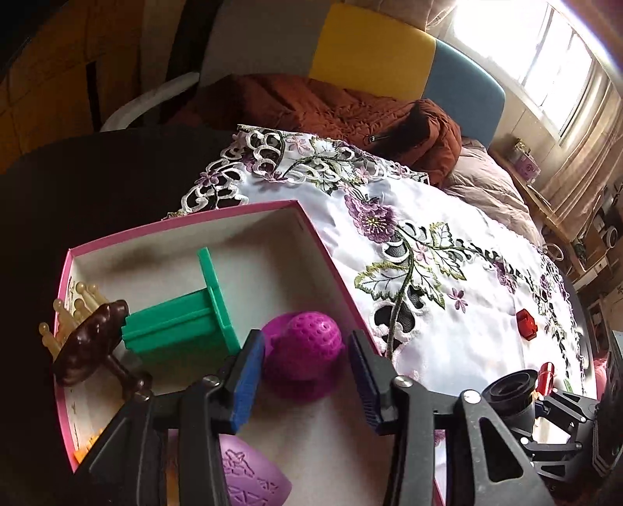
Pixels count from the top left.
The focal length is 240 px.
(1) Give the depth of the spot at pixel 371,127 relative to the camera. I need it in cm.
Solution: Maybe 45.3 cm.
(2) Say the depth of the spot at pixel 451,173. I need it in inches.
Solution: The camera is 19.3 in from the spot at pixel 451,173.
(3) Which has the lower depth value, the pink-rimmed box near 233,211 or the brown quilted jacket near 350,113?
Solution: I'd say the pink-rimmed box.
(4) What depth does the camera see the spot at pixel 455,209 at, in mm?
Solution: The spot at pixel 455,209 sits about 306 mm away.
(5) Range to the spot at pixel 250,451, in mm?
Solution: The camera is 89 mm from the spot at pixel 250,451.
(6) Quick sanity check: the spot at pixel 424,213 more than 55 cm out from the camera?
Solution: no
